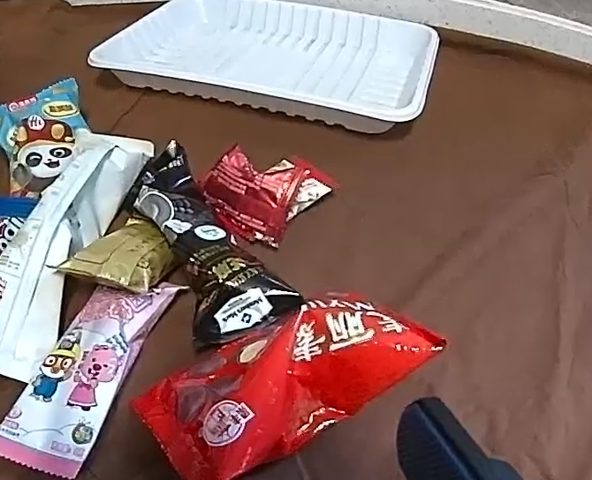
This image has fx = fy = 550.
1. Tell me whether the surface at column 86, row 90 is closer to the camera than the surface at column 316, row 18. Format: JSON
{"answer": true}
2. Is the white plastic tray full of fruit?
No, the tray is empty.
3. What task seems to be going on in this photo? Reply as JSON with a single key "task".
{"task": "picking up packaged snacks, probably to put them in the tray"}
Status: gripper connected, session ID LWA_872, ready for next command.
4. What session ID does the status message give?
LWA_872
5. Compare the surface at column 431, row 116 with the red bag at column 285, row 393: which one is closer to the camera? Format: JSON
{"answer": "red bag at column 285, row 393"}
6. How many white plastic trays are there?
One tray
